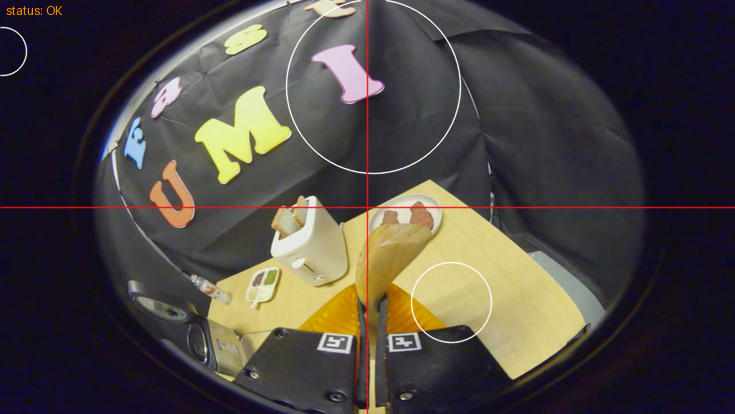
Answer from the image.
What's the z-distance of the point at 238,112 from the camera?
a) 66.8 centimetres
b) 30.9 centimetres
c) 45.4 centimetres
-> c
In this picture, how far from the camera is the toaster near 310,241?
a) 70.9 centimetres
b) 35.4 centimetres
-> b
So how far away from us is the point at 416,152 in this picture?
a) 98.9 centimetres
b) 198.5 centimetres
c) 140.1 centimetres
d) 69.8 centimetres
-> d
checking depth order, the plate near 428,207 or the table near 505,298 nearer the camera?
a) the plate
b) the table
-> b
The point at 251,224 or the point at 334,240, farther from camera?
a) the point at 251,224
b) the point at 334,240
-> a
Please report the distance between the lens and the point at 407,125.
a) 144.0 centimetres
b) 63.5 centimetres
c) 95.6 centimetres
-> b
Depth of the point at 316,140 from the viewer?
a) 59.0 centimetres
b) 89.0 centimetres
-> a
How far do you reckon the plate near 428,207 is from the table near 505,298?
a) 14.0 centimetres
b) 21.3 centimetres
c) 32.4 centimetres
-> c
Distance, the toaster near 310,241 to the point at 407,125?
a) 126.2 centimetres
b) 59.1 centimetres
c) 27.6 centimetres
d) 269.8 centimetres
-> b
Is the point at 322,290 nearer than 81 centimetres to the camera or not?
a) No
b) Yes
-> b
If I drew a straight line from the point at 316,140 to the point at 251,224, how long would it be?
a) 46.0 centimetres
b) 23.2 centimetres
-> a
